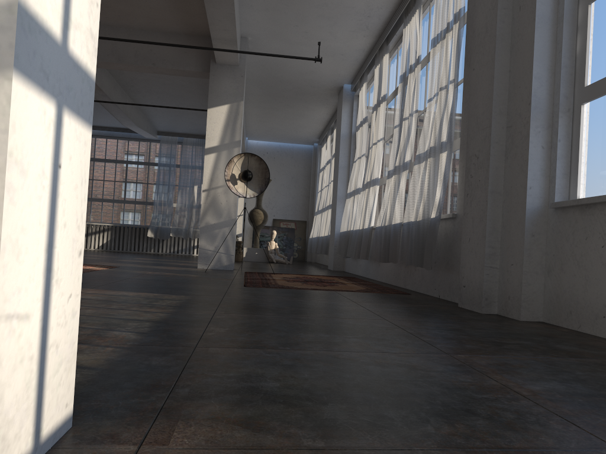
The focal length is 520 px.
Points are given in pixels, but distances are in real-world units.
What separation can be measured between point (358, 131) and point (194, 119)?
6561 millimetres

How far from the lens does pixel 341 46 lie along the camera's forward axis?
9095 mm

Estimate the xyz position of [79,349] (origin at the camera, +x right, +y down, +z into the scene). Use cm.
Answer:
(-94, 43, 201)

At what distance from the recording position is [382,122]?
834 centimetres

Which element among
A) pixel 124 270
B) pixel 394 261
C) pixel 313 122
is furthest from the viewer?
pixel 313 122

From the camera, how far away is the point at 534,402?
63.6 inches

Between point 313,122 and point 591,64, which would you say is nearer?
point 591,64

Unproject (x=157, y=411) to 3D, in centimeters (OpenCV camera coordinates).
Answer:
(-43, 44, 133)

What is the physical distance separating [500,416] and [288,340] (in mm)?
1192

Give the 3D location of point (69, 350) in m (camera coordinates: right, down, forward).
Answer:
(-0.56, 0.25, 1.15)

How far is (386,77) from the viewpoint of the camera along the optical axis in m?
8.38

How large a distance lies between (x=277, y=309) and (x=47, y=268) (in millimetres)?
2701

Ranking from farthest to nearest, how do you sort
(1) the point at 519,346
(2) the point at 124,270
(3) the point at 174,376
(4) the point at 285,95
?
(4) the point at 285,95 → (2) the point at 124,270 → (1) the point at 519,346 → (3) the point at 174,376

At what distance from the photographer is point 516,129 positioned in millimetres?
4032

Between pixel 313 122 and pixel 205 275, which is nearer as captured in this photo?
pixel 205 275

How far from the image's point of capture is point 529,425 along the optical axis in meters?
1.39

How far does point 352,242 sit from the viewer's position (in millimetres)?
9113

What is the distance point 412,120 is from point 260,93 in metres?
6.31

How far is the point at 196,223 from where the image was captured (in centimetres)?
1683

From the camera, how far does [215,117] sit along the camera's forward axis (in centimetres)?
883

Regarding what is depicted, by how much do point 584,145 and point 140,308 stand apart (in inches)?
129

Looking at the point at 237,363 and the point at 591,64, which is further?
the point at 591,64

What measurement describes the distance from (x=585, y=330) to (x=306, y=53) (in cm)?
758
